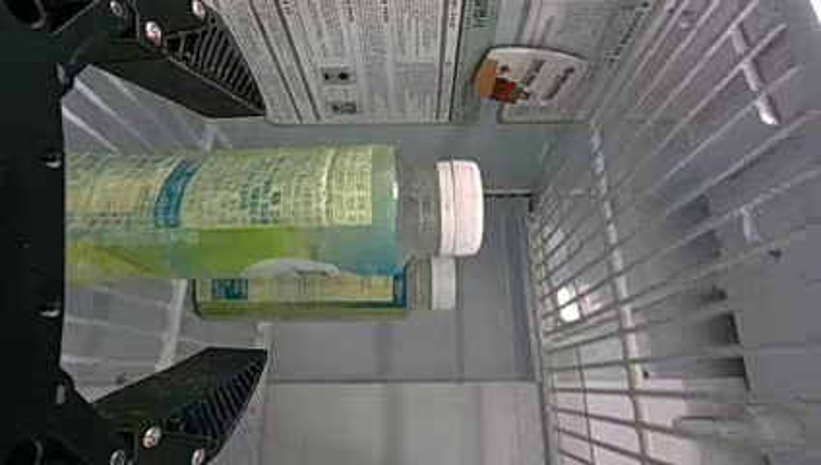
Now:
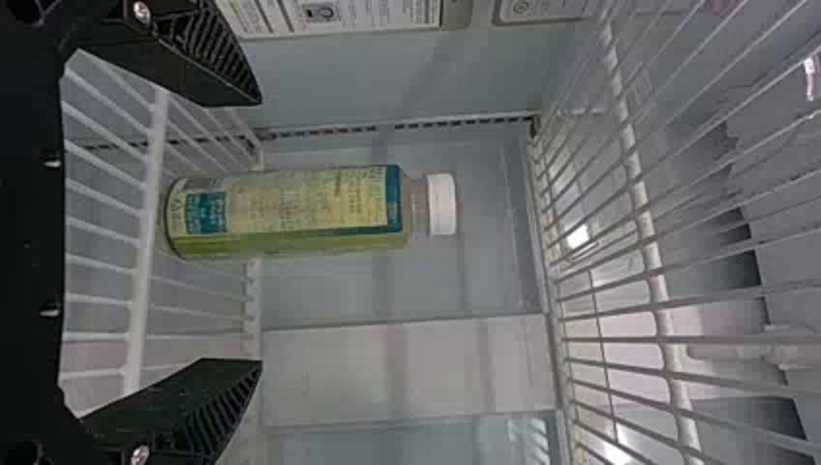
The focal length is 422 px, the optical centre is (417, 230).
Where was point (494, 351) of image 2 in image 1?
[487, 417]
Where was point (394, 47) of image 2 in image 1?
[407, 135]
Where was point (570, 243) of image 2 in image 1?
[563, 316]
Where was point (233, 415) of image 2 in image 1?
on the gripper
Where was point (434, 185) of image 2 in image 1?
[438, 266]
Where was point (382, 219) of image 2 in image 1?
[389, 296]
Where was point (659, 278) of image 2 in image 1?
[636, 367]
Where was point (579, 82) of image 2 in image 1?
[572, 175]
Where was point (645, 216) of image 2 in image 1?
[625, 308]
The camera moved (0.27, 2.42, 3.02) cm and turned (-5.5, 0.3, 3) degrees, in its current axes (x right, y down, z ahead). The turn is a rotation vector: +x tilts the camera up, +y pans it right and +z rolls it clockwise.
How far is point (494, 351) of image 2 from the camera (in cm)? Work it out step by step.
Match in image 1: (487, 417)
Lens distortion: small
Corrected for the turn = (487, 417) rotated by (5.5, -0.3, -3) degrees = (491, 367)
Disparity in y = 367 - 351 = 16 px
Pixels from centre = 367 - 230 = 137 px
Depth = (focal length * move down - pixels from centre * move ahead) / disparity = (422 * 2.42 - 137 * 3.02) / 16 = (1021.24 - 413.74) / 16 = 607.5 / 16 = 38.0 cm
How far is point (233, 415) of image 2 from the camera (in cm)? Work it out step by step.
Match in image 1: it moves with the camera, so can't triangulate
Depth by eye ≈ 14.4 cm
